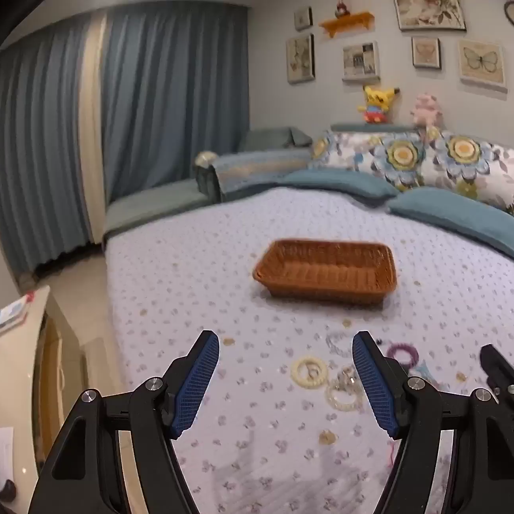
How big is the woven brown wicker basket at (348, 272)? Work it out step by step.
True size ≈ 29.1 cm
Edge pixels: (255, 268), (396, 274)
Size in pixels = √((396 - 255)² + (274 - 268)²) = 141 px
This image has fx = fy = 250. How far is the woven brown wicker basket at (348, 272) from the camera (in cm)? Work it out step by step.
Depth = focal length · true size / size in pixels = 250 · 29.1 / 141 = 51.6 cm
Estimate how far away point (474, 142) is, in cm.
74.8
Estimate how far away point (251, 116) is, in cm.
224.2
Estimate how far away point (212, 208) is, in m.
1.110
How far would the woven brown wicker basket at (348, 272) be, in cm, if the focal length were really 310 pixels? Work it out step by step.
Depth = focal length · true size / size in pixels = 310 · 29.1 / 141 = 64.0 cm
